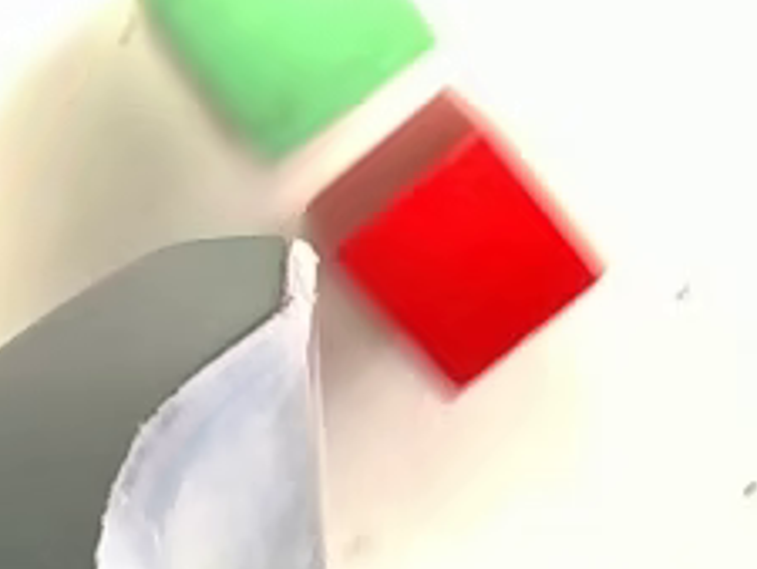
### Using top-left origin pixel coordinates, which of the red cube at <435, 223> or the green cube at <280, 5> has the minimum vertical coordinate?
The green cube

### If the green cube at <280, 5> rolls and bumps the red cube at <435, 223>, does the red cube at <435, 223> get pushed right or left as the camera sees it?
Right

